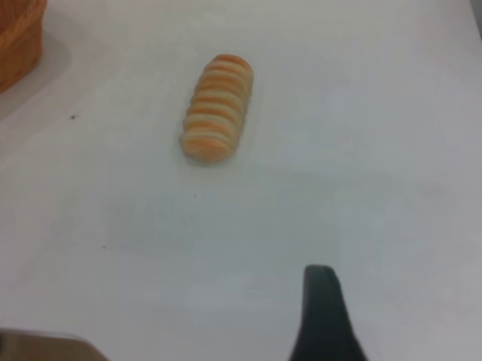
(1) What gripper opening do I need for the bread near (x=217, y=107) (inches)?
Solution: 2.5
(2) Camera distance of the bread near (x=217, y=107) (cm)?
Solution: 49.3
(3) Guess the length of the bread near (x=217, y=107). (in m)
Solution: 0.132
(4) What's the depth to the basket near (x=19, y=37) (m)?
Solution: 0.478
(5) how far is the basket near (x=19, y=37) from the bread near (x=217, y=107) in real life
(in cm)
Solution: 21.5
